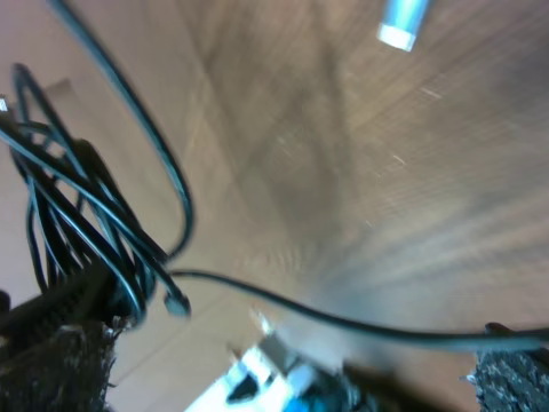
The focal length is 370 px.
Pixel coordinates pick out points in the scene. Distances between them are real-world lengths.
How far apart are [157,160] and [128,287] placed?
474mm

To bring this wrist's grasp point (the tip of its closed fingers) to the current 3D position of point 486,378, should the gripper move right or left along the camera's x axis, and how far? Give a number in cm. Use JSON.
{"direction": "right", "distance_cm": 4.7}

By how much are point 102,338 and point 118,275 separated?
11.3 cm

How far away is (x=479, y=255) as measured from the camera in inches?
6.77

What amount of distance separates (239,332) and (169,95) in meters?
0.667

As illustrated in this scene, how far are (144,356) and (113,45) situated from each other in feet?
2.163

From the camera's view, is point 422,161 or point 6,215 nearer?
point 422,161

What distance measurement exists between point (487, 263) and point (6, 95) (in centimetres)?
91.7

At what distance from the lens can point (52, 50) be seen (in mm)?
747

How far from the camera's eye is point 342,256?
0.298 metres

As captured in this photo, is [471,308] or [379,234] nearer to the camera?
[471,308]

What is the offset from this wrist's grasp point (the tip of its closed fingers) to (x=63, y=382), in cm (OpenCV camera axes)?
(-4.9, 0.2, -1.6)

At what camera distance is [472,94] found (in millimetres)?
123

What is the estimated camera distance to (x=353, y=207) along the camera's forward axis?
0.767ft

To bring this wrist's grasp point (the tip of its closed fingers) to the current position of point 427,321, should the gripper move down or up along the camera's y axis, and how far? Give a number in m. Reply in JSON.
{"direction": "down", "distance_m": 0.047}

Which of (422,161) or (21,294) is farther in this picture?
(21,294)

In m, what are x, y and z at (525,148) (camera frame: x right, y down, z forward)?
(0.086, -0.020, 0.120)

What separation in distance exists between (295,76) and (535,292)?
6.10 inches

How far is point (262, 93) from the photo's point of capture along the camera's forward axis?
0.231m

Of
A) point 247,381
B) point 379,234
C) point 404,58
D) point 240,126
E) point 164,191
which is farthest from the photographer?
point 247,381

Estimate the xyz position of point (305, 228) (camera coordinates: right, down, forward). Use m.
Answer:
(0.028, 0.019, 0.319)

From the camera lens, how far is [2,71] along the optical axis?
71.7 cm

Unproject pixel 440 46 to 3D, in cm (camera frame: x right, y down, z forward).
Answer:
(5.6, -5.4, 12.1)

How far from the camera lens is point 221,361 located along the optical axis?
2.846 feet

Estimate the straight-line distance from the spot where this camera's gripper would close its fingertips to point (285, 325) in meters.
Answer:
0.670

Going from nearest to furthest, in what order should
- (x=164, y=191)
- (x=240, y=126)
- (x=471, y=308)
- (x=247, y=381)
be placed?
(x=471, y=308)
(x=240, y=126)
(x=164, y=191)
(x=247, y=381)

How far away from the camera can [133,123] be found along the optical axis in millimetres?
589
